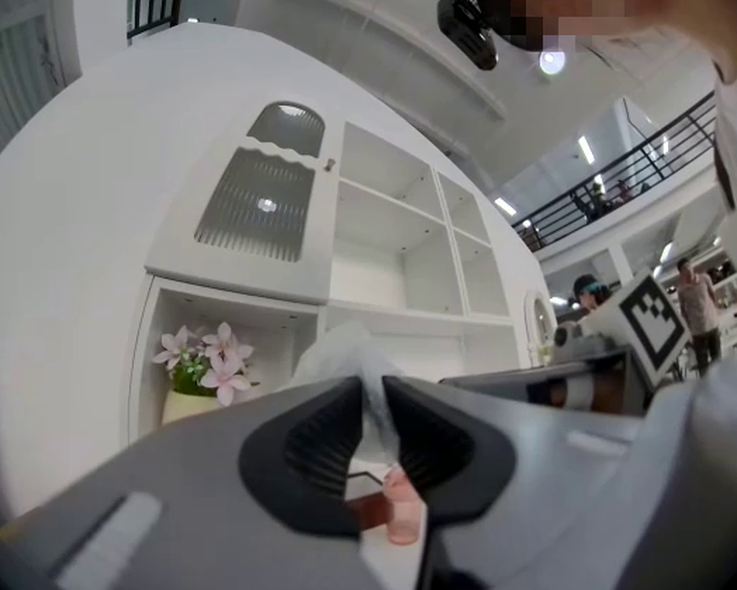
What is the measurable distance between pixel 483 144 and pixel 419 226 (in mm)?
5987

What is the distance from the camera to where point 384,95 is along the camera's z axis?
3.385 metres

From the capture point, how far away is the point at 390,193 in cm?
90.4

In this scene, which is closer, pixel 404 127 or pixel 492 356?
pixel 492 356

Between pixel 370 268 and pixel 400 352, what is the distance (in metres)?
0.312

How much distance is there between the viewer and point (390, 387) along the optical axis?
10.7cm

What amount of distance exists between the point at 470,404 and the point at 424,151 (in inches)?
68.67

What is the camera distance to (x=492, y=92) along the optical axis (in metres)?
3.094

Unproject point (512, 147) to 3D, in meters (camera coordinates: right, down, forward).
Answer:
(3.579, -3.522, 3.865)

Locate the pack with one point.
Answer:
(341,349)

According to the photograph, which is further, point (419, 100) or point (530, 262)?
point (419, 100)

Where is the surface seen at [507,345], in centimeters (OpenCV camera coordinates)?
(51.5, 19.8, 71.2)

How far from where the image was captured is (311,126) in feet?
1.546

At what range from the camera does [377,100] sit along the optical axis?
1337 mm

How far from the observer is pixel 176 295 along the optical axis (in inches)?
10.47

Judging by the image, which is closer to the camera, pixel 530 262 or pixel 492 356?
pixel 492 356

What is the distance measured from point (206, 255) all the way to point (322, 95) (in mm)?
1347

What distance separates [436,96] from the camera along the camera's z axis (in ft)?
11.133
